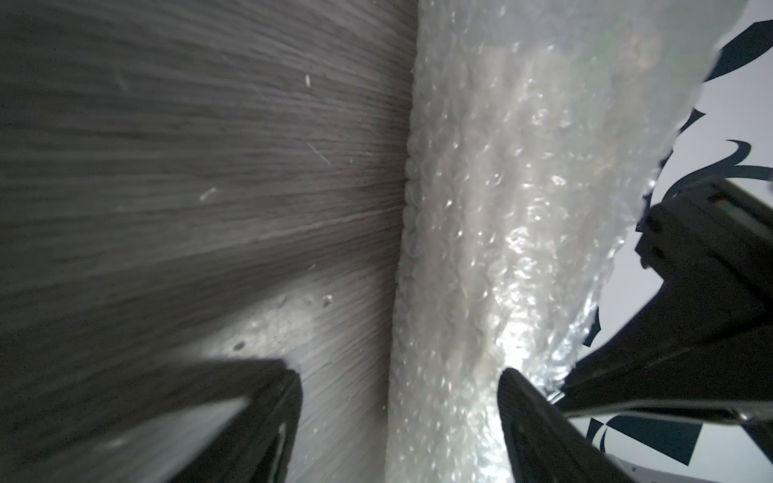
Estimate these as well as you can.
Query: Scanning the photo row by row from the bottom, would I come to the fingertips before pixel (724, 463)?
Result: no
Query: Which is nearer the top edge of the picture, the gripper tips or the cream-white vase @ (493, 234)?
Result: the cream-white vase @ (493, 234)
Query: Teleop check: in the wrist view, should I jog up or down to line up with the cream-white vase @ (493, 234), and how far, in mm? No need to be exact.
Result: 48 millimeters up
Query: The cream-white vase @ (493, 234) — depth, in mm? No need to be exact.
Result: 88 millimeters
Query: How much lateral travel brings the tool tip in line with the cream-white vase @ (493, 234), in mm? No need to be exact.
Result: 34 millimeters to the right
